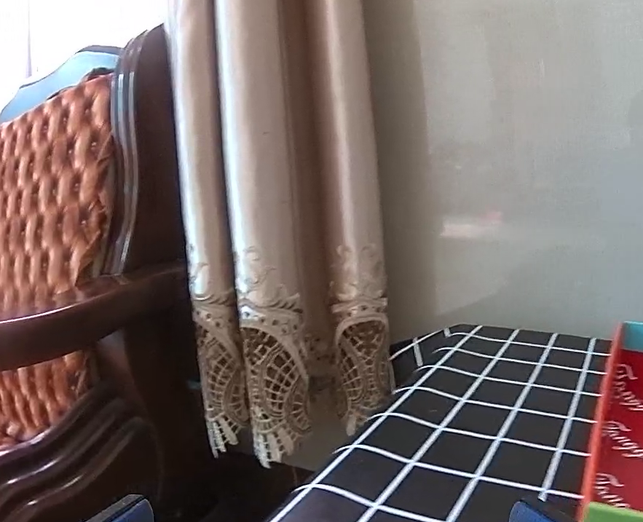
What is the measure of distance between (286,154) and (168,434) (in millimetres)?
362

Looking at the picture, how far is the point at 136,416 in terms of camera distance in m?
0.618

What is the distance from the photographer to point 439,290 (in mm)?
622

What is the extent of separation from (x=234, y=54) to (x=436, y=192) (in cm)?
26.7

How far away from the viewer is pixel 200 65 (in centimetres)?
52.5

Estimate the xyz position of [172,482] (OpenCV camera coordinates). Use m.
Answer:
(-0.193, 0.274, 0.631)

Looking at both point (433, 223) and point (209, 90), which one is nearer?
point (209, 90)

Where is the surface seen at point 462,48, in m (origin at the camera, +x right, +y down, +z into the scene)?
(0.152, -0.243, 0.563)

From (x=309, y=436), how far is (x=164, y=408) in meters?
0.189

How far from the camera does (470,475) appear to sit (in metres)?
0.274

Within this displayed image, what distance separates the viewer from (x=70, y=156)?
0.679 metres

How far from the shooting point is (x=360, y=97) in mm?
555

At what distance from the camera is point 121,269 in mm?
625

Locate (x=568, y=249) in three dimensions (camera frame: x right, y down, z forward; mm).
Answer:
(259, -21, 537)

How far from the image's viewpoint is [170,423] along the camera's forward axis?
629 mm

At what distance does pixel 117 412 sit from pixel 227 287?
8.87 inches

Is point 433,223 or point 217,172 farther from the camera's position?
point 433,223

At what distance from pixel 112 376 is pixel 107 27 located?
0.718m

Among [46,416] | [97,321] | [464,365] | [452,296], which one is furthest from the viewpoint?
[46,416]

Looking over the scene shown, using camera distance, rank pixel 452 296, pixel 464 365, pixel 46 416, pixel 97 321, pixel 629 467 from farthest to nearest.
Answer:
pixel 46 416 → pixel 452 296 → pixel 97 321 → pixel 464 365 → pixel 629 467

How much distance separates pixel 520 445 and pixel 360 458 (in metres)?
0.098

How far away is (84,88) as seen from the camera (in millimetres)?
685

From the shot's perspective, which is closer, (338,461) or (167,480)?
(338,461)
